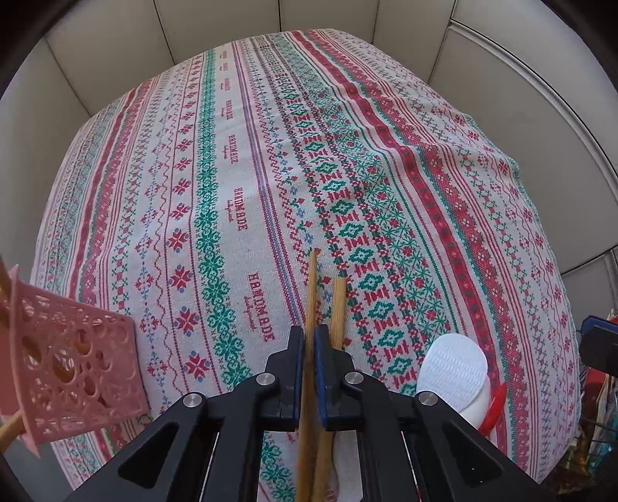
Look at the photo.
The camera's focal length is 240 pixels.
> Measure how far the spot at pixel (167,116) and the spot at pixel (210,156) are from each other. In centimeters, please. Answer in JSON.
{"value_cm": 12.6}
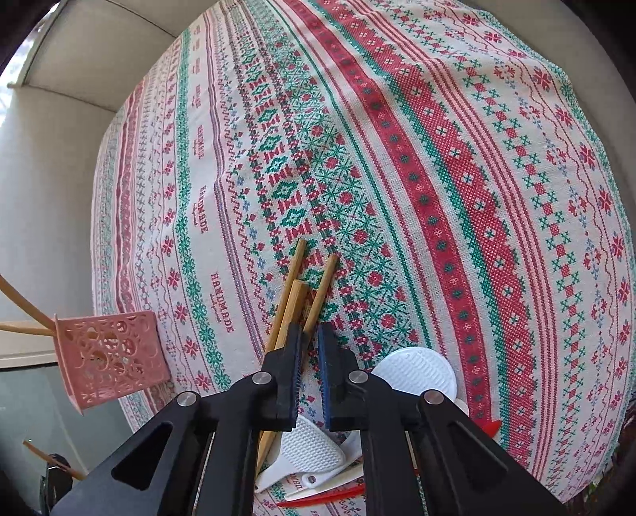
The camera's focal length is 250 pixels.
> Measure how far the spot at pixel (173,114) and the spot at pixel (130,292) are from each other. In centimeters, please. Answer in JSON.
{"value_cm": 20.6}
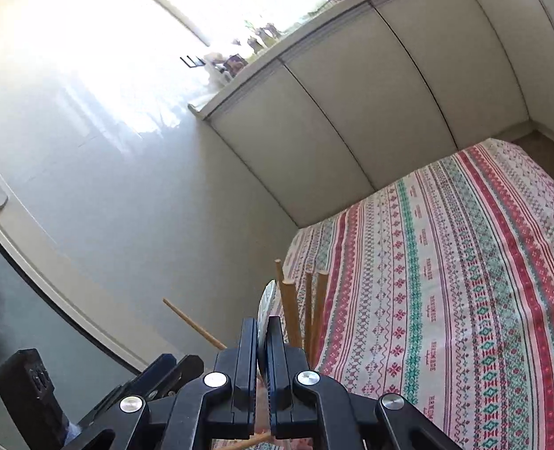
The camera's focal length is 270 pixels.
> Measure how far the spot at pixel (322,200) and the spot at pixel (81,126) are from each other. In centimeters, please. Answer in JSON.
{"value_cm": 96.8}
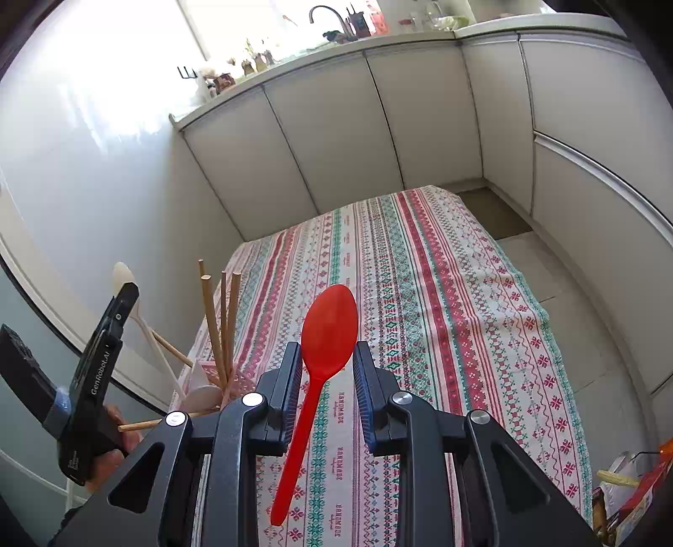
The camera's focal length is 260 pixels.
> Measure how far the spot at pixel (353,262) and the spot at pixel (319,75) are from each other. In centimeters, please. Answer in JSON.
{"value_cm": 77.9}
